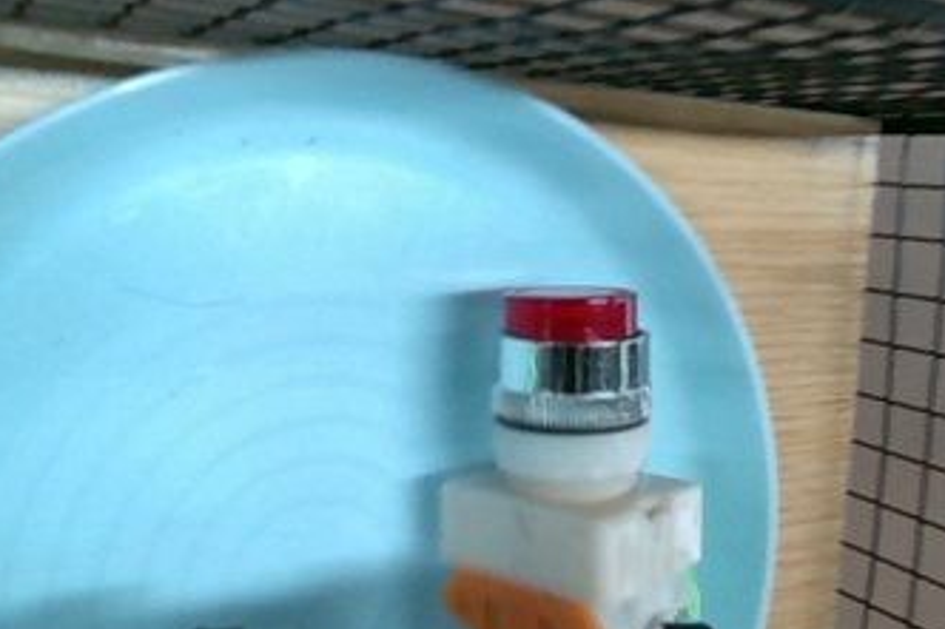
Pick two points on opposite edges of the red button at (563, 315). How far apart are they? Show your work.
Actual size ≈ 2.4 cm
Endpoints: (505, 315), (636, 315)
Size in the image = 636 − 505 = 131 px
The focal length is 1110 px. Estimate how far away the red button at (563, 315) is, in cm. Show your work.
Distance = focal length × actual size / size in the image = 1110 × 2.4 / 131 = 20.3 cm
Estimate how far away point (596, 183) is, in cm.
21.0
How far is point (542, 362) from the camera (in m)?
0.200
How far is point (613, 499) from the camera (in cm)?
20.2
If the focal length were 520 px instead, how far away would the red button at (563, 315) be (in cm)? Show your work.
Distance = focal length × actual size / size in the image = 520 × 2.4 / 131 = 9.5 cm
